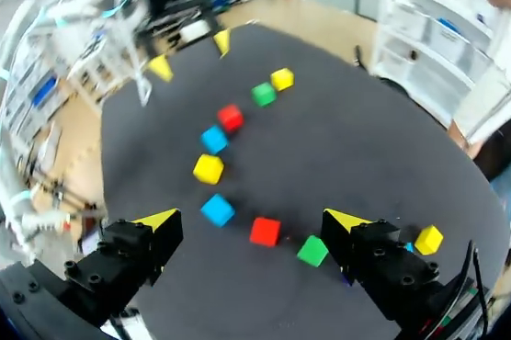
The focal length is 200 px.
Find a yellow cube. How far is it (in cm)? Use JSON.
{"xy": [209, 168], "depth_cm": 28.2}
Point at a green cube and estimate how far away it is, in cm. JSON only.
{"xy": [312, 252], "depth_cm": 19.5}
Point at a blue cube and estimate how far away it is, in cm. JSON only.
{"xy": [217, 209], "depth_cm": 24.3}
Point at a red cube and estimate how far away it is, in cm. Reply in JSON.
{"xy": [266, 229], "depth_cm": 22.0}
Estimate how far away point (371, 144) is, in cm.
30.0
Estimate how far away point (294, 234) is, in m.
0.238
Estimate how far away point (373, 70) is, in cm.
140.1
